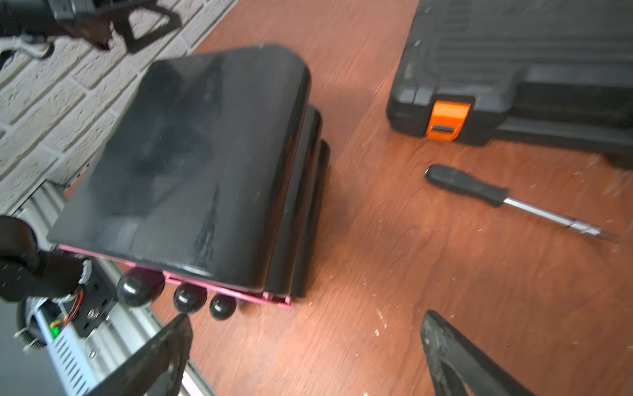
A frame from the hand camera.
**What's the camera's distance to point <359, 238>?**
30.2 cm

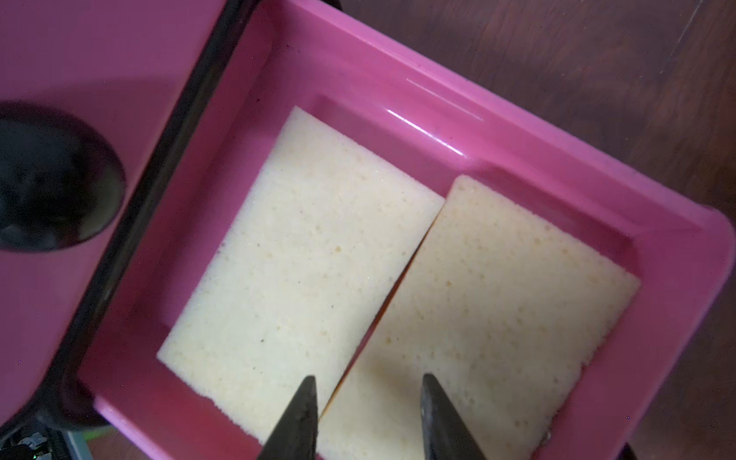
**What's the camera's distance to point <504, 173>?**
12.8 cm

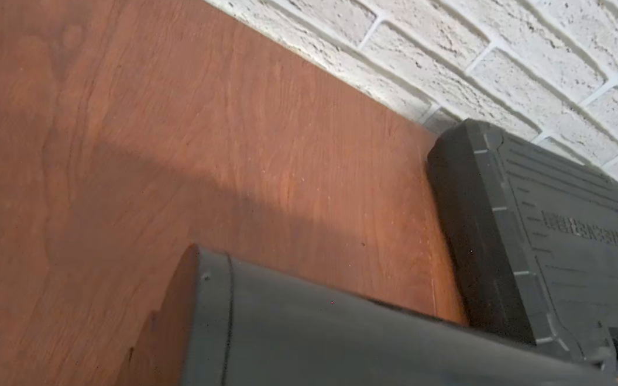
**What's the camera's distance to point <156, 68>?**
35.8 cm

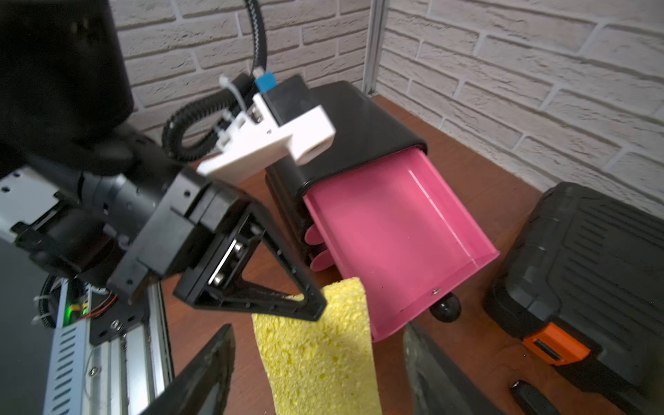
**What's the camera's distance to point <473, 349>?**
30.6 cm

